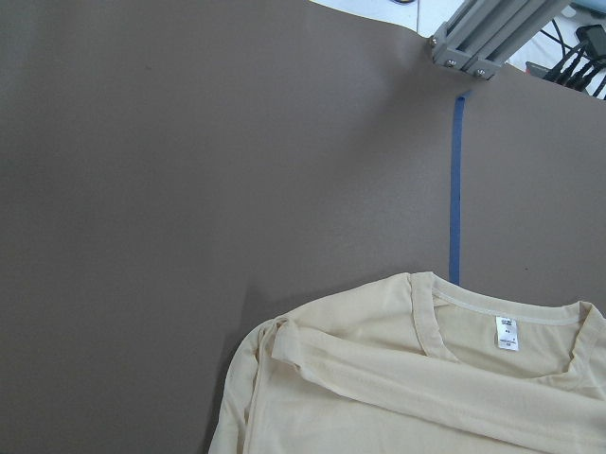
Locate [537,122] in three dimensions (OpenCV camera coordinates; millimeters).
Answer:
(238, -109, 447)

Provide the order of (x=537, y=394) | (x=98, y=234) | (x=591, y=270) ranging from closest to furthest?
(x=98, y=234) → (x=537, y=394) → (x=591, y=270)

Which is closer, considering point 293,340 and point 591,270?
point 293,340

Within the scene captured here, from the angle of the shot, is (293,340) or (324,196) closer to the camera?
(293,340)

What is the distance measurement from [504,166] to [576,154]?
9.6 centimetres

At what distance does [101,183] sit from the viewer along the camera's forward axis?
31.1cm

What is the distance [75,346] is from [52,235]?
75mm

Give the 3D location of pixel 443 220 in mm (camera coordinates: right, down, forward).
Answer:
(121, -8, 382)

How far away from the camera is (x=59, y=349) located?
0.275 m

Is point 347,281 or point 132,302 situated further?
point 347,281

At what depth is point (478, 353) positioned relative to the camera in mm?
352

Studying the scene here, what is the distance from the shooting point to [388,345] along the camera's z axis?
1.100 feet

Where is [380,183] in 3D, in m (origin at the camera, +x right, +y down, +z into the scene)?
(0.065, -0.040, 0.375)

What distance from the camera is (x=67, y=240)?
11.59 inches

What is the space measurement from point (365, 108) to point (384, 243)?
0.124m

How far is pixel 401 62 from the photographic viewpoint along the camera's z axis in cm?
41.9

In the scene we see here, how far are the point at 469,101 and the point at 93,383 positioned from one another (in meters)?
0.398

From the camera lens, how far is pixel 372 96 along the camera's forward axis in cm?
39.8

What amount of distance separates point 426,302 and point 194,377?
0.609 ft

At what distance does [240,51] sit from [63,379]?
281 millimetres

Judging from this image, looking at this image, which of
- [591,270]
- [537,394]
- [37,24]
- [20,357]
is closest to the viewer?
[20,357]

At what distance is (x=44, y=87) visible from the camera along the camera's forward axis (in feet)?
1.044

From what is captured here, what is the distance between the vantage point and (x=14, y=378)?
264 mm
